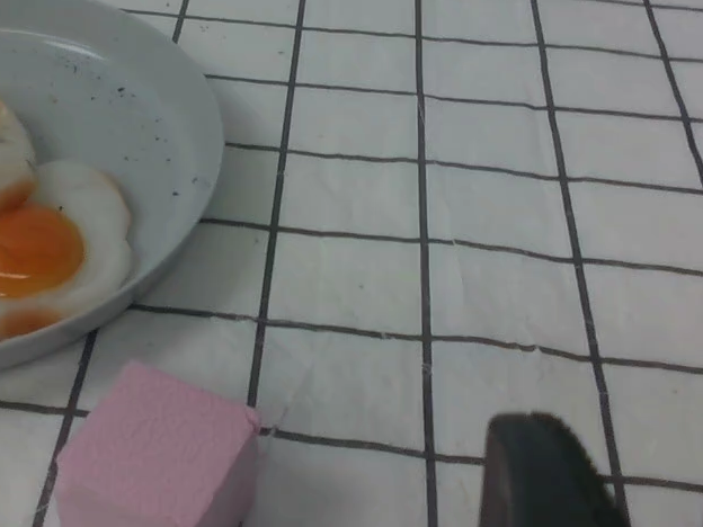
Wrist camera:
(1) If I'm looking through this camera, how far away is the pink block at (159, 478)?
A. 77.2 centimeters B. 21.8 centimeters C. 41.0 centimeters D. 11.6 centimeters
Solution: B.
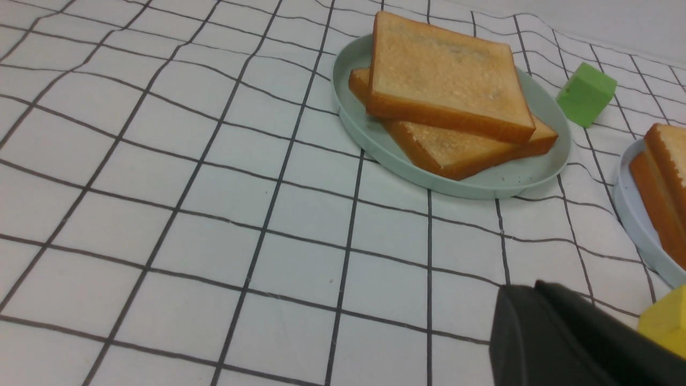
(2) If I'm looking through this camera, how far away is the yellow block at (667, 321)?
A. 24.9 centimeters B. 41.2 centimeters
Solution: A.
